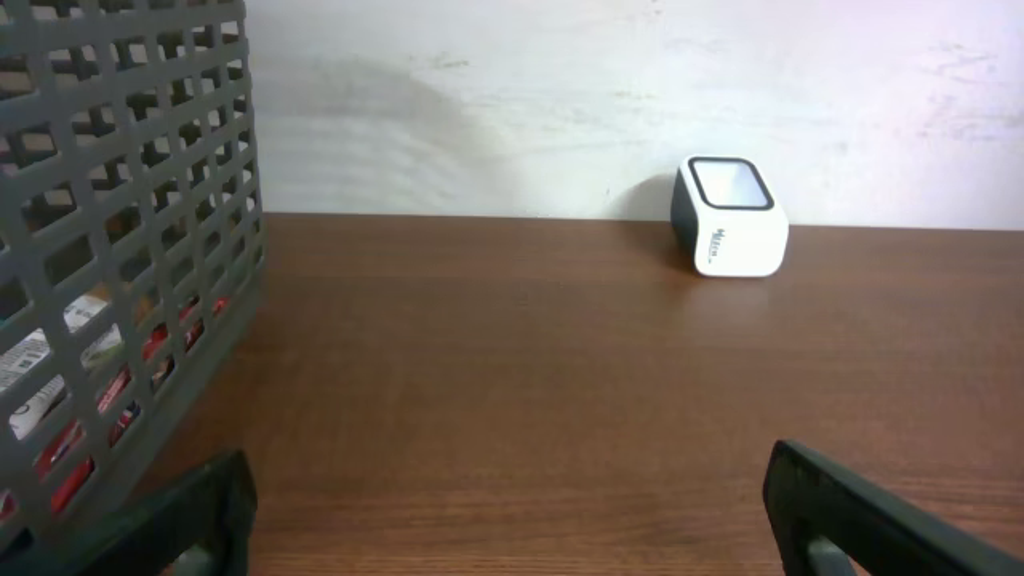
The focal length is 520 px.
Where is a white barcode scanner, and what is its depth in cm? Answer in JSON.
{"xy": [730, 223], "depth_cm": 49.8}
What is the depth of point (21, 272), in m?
0.19
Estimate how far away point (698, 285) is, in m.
0.51
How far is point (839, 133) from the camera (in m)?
0.59
